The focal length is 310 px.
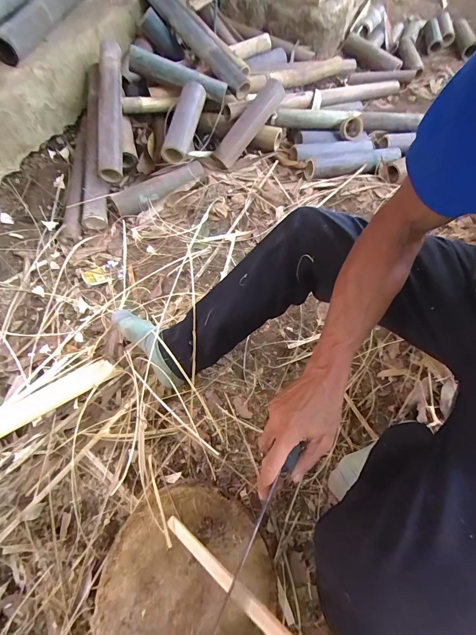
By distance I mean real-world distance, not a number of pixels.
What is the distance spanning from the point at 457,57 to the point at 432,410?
6.506 ft

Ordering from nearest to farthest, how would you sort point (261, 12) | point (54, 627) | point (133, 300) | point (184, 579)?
point (184, 579)
point (54, 627)
point (133, 300)
point (261, 12)

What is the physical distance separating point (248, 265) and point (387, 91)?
4.657ft

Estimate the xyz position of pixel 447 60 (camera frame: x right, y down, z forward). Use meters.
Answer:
(1.108, -1.361, 1.663)

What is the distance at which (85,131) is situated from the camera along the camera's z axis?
1.050 m

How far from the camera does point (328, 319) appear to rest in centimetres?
42.7

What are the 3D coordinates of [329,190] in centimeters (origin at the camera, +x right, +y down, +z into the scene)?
(31.4, -43.6, 107.8)

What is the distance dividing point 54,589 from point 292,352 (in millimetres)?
667

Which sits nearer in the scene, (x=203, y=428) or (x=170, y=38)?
(x=203, y=428)

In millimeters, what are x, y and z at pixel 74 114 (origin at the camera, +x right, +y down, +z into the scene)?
(-557, -693, 1073)

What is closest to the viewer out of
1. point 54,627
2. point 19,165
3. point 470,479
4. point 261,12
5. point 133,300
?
point 470,479

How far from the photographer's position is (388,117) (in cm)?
124.8

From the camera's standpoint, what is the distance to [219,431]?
0.722m

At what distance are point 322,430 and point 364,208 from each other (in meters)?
0.920

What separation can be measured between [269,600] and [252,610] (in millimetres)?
206

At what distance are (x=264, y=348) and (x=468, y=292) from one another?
484mm

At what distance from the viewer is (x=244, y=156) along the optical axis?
45.12 inches

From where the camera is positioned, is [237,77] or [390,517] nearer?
[390,517]

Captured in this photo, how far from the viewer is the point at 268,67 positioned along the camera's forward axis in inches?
52.56

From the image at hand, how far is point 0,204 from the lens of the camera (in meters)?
0.939

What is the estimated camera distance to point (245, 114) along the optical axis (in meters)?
1.083

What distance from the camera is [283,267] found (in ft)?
1.853

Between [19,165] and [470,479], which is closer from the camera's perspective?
[470,479]
